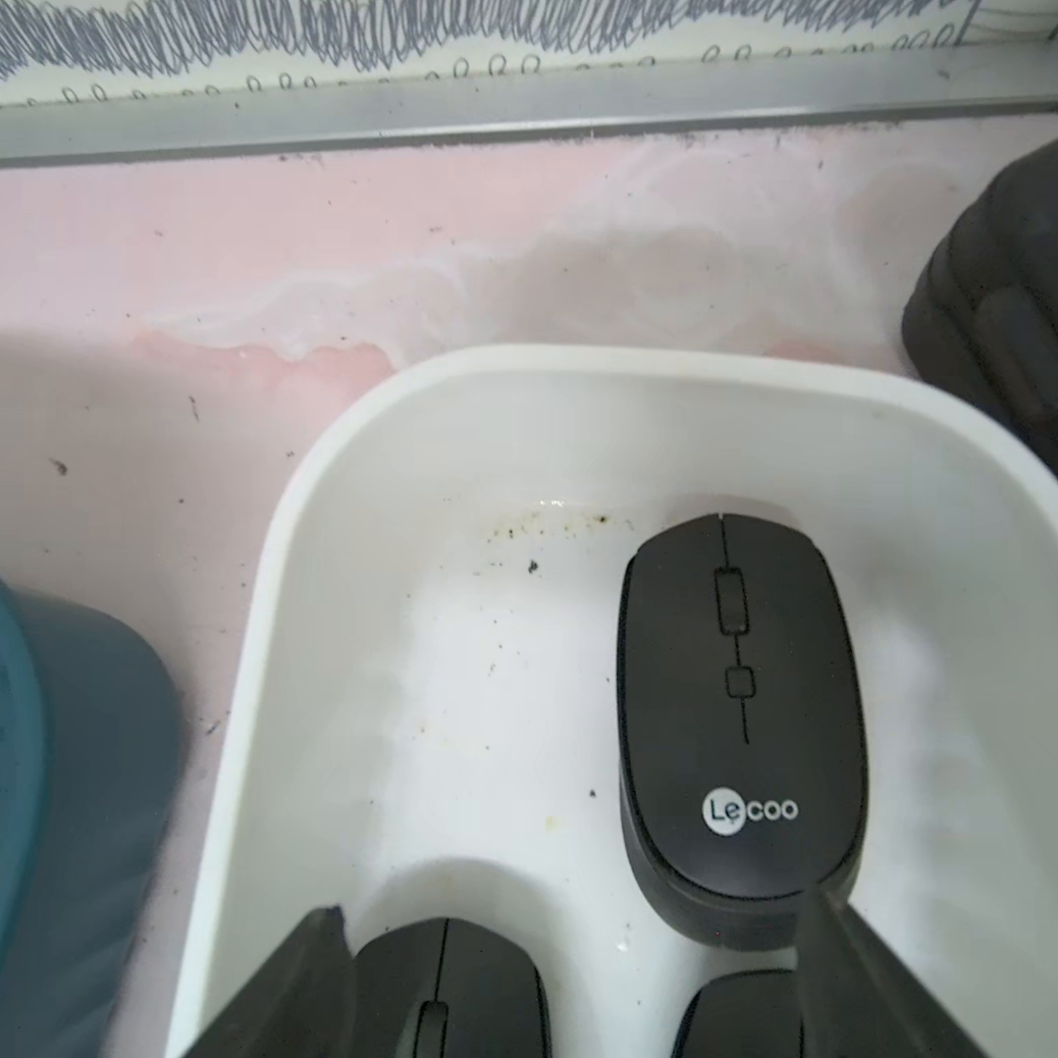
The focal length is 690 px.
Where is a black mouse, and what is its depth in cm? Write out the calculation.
Pixel: (744, 764)
Edges: (620, 734), (862, 728)
Apparent size = √((862 − 620)² + (734 − 728)²) = 242 px
Real size ≈ 5.6 cm
Distance from the camera = focal length × real size ÷ apparent size = 690 × 5.6 ÷ 242 = 16.0 cm
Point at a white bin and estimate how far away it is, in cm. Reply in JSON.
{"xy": [418, 774], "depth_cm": 18.9}
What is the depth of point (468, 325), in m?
0.22
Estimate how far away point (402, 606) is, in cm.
19.3
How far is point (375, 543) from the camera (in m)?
0.18
